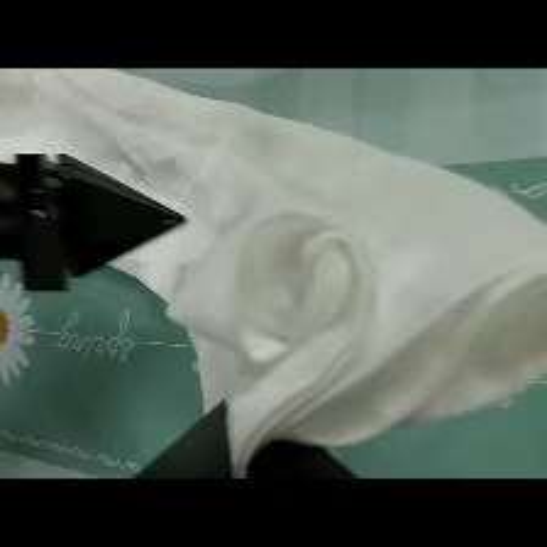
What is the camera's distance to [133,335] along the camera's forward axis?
49.6 centimetres

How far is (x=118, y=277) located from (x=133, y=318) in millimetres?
41

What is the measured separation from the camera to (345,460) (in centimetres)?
39.4

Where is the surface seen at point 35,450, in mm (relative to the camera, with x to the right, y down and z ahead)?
(-203, 147, 564)

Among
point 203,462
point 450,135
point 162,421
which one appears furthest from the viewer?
point 162,421

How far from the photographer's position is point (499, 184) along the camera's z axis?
34.0 cm

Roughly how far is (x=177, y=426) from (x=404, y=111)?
11.74 inches

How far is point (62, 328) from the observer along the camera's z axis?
0.543 m

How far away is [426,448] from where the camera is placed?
1.201 ft

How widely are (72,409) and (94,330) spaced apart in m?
0.081

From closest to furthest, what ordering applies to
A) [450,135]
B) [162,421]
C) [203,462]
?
[203,462] < [450,135] < [162,421]

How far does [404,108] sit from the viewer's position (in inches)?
14.54

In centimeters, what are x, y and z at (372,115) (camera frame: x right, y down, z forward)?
(9.1, -12.8, 38.0)

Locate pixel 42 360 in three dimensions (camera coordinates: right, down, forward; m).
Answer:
(-0.194, 0.055, 0.558)

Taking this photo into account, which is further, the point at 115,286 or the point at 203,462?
the point at 115,286

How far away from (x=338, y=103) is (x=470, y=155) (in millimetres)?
99

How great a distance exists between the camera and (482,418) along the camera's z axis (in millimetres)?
349

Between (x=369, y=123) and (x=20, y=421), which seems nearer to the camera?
(x=369, y=123)

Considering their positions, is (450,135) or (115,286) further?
(115,286)

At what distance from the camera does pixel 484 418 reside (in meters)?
0.348

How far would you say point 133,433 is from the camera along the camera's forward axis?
1.630ft

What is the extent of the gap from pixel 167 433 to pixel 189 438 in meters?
0.330

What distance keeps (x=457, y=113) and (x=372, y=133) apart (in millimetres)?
54
